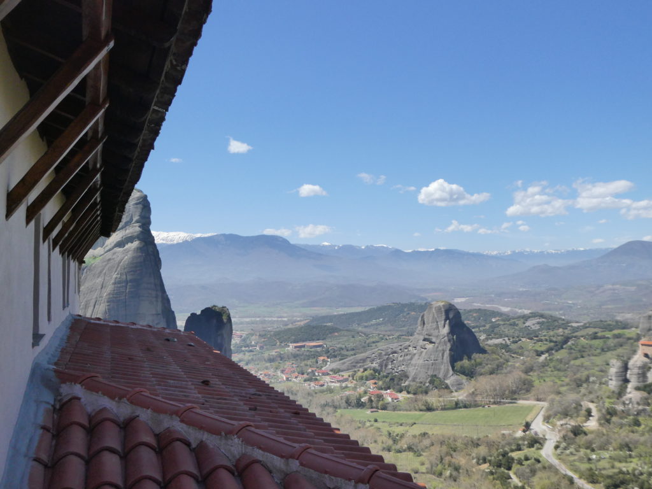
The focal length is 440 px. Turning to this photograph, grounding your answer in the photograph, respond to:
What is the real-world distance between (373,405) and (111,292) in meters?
43.4

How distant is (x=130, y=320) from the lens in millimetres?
52281

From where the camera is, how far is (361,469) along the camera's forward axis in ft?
9.46

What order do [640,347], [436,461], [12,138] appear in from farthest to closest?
[640,347]
[436,461]
[12,138]

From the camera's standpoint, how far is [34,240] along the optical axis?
15.9ft

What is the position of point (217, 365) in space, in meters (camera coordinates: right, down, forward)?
(-2.04, 2.28, 8.24)

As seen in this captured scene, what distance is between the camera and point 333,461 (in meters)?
2.97

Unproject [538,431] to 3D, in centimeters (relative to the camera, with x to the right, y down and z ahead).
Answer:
(2443, 2150, 5047)

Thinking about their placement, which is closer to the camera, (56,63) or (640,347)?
(56,63)

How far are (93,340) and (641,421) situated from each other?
56345 mm

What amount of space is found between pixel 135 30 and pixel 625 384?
230ft

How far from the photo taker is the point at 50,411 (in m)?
3.59

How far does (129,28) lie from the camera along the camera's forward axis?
2.33 m

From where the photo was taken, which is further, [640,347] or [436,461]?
[640,347]

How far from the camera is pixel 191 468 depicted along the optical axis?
114 inches

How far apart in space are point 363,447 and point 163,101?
12.3 feet

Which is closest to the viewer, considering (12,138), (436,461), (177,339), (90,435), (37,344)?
(12,138)

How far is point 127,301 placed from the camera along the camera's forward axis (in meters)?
52.3

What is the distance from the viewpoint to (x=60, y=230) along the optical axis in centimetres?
661

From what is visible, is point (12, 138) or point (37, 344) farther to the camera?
point (37, 344)

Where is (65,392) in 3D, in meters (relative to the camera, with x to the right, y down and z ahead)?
(-2.33, 1.32, 3.92)

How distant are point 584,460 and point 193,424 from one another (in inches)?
1866

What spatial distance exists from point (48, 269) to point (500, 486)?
39531mm
